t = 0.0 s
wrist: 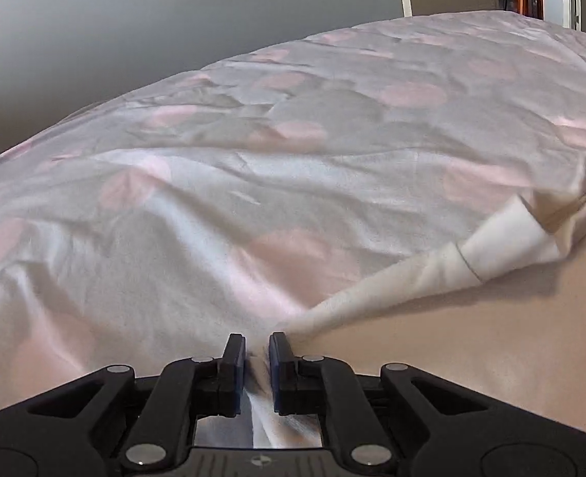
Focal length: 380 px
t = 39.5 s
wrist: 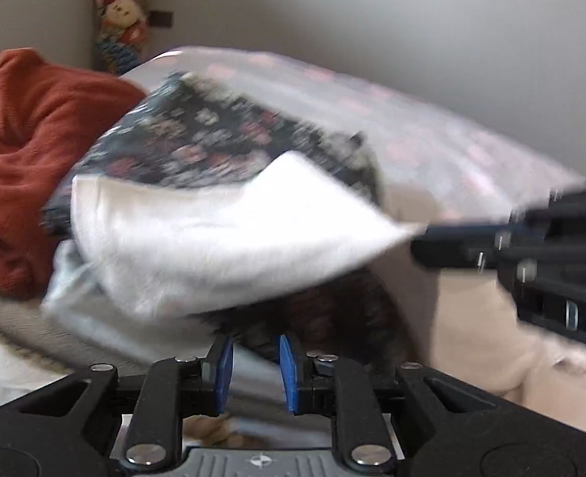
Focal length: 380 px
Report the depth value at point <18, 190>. 23.5 centimeters
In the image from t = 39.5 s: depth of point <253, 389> 23.7 centimeters
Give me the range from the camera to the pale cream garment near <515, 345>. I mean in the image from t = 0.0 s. 14.5 centimeters
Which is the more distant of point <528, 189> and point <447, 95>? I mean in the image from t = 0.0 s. point <447, 95>
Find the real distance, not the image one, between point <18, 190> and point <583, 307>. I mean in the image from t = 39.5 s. 32.8 centimeters
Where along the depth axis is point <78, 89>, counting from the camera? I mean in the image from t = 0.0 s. 116.6 centimeters
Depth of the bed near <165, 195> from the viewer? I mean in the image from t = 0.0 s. 28.3 centimeters
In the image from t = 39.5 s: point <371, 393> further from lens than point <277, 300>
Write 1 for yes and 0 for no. 0
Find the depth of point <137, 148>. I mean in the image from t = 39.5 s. 23.7 centimeters
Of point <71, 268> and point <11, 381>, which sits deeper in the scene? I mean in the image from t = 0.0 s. point <71, 268>
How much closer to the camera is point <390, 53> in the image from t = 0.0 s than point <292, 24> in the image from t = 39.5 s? 105.3 centimeters
